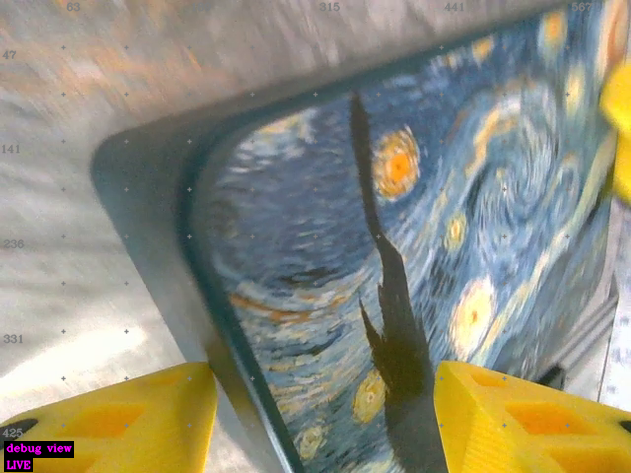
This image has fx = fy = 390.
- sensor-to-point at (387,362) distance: 10.9 centimetres
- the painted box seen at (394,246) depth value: 10.6 centimetres
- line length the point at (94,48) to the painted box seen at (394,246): 9.5 centimetres
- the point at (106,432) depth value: 6.9 centimetres
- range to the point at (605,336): 52.2 centimetres
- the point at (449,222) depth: 12.0 centimetres
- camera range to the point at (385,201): 10.2 centimetres
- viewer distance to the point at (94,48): 9.9 centimetres
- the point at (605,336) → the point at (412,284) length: 56.5 centimetres
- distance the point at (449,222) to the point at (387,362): 4.6 centimetres
